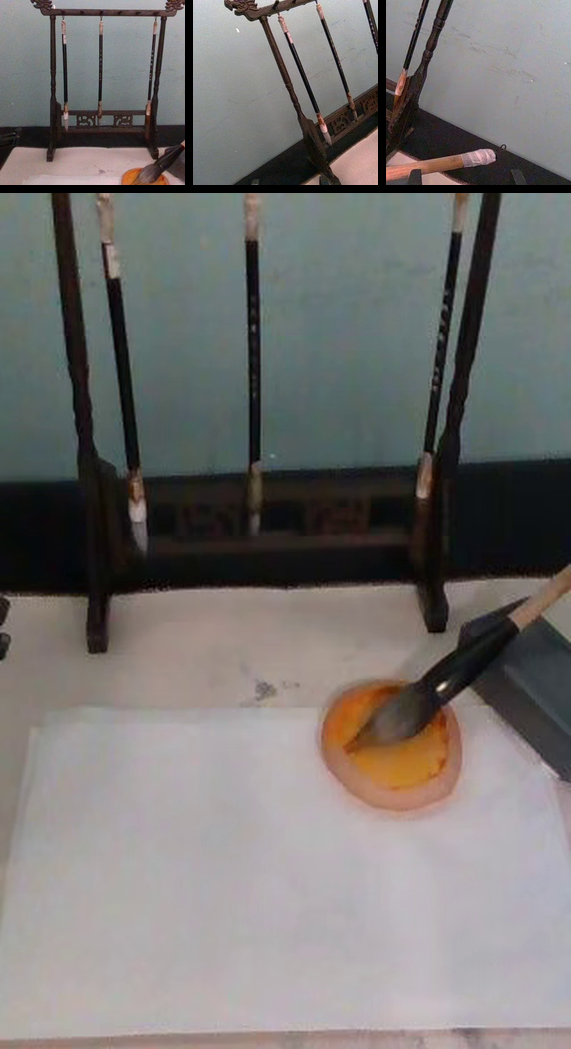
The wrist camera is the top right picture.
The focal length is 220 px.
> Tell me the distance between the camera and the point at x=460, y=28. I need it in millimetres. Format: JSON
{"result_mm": 420}
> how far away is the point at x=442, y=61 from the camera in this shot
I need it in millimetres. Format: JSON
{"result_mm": 445}
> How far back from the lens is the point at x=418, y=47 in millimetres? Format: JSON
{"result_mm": 445}
